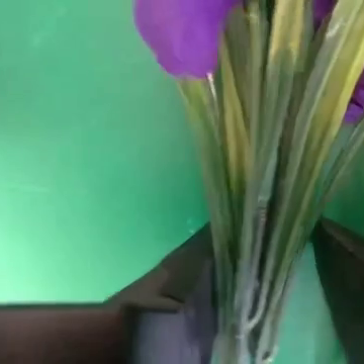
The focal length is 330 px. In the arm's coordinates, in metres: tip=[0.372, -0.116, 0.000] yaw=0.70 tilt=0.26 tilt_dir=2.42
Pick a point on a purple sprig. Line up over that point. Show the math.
Purple sprig: pixel (275, 152)
Spot straight below the gripper: (264, 237)
Error right in the image ≈ 0.002 m
Error up in the image ≈ 0.029 m
Image right, in the arm's axes = (cos(yaw), sin(yaw)) = (cos(0.70), sin(0.70)) = (0.765, 0.644)
Image up, in the arm's axes = (-sin(yaw), cos(yaw)) = (-0.644, 0.765)
Move = error right × image right + error up × image up = 0.002 × (0.765, 0.644) + 0.029 × (-0.644, 0.765) = (-0.017, 0.023) m
New position = tip + move = (0.372, -0.116) + (-0.017, 0.023) = (0.355, -0.093) m
Distance to move = √((-0.017)² + 0.023²) = 0.029 m
Lined up to begin with (within 0.02 m)? 0.029 ≥ 0.02, so no
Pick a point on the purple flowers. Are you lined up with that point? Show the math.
Purple flowers: pixel (315, 152)
Spot straight below the gripper: (264, 237)
Error right in the image ≈ 0.012 m
Error up in the image ≈ 0.029 m
Image right, in the arm's axes = (cos(yaw), sin(yaw)) = (cos(0.70), sin(0.70)) = (0.765, 0.644)
Image up, in the arm's axes = (-sin(yaw), cos(yaw)) = (-0.644, 0.765)
Move = error right × image right + error up × image up = 0.012 × (0.765, 0.644) + 0.029 × (-0.644, 0.765) = (-0.009, 0.030) m
New position = tip + move = (0.372, -0.116) + (-0.009, 0.030) = (0.363, -0.086) m
Distance to move = √((-0.009)² + 0.030²) = 0.031 m
Lined up (within 0.02 m)? 0.031 ≥ 0.02, so no
